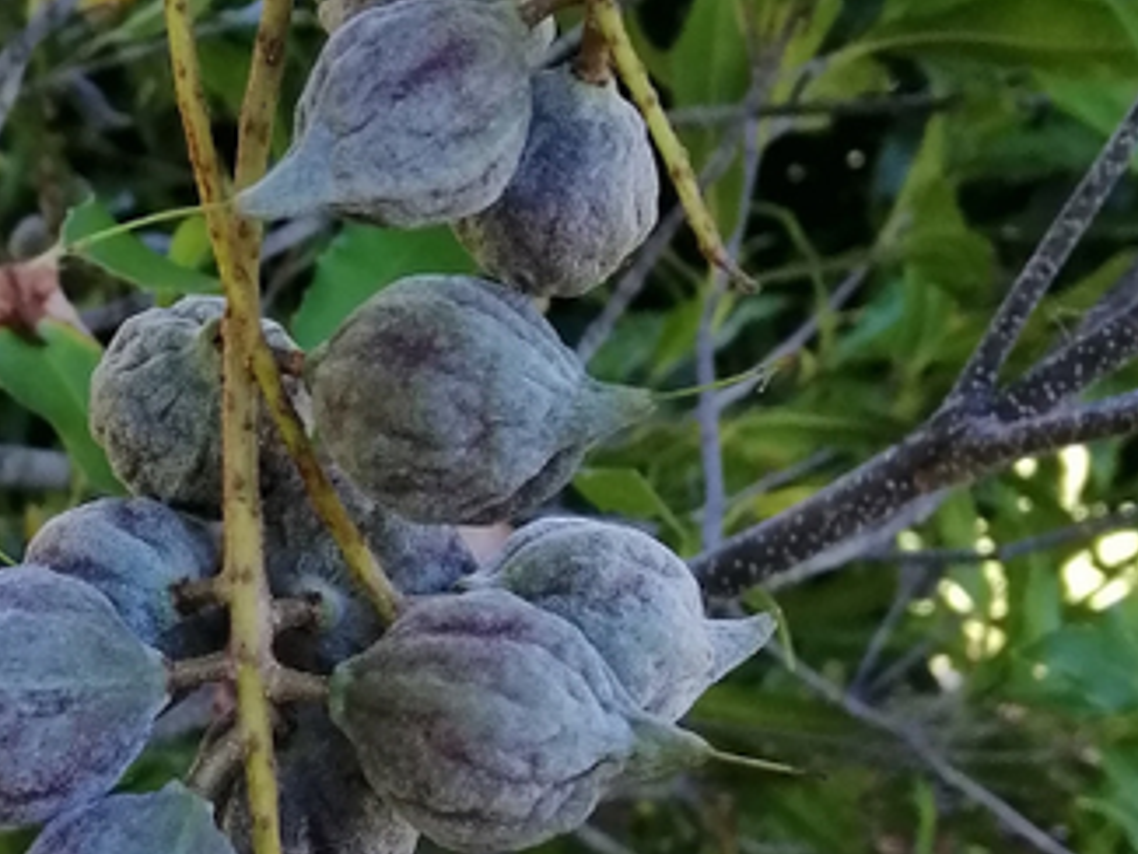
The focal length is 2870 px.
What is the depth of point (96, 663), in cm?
27.4
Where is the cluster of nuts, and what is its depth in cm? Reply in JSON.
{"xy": [365, 687], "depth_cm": 27.3}
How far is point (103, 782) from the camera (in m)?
0.284
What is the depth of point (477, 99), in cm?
26.8
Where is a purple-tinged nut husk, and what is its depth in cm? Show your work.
Position in the image: (495, 722)
Opposite edges: (330, 684), (709, 761)
Span in pixels = √((709 − 330)² + (761 − 684)²) = 387 px
Real span ≈ 3.6 cm
Depth = focal length × real span / span in pixels = 2870 × 3.6 / 387 = 26.7 cm
